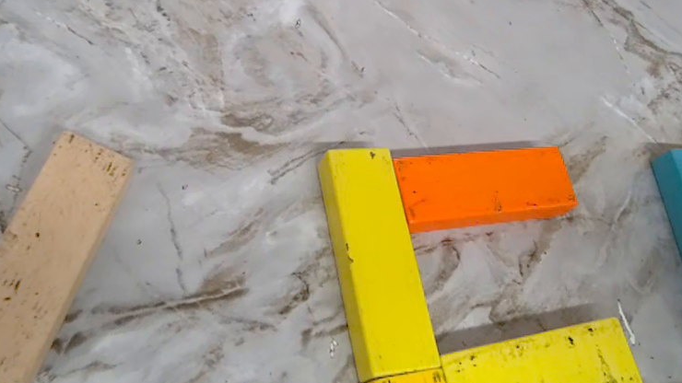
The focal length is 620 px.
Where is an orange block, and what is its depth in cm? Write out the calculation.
Position in the image: (510, 185)
Opposite edges: (481, 152), (489, 223)
Size in the image = √((489 − 481)² + (223 − 152)²) = 71 px
Real size ≈ 3.1 cm
Depth = focal length × real size / size in the image = 620 × 3.1 / 71 = 27.1 cm
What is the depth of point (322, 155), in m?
0.276
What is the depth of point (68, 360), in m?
0.217
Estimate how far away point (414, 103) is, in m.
0.301
